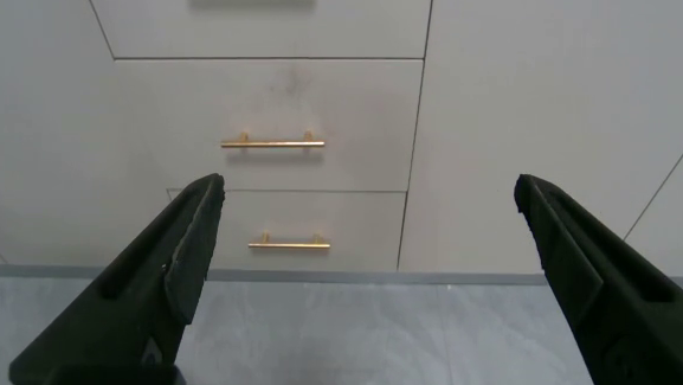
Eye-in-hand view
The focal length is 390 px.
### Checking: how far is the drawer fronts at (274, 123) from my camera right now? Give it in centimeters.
56.5 cm

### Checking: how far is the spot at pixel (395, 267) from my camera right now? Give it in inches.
31.7 in

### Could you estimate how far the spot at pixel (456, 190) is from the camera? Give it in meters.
0.650 m

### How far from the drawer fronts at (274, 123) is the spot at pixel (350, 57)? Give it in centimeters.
14.9 cm

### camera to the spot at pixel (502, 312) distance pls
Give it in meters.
0.784 m

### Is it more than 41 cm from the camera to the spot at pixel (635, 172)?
yes

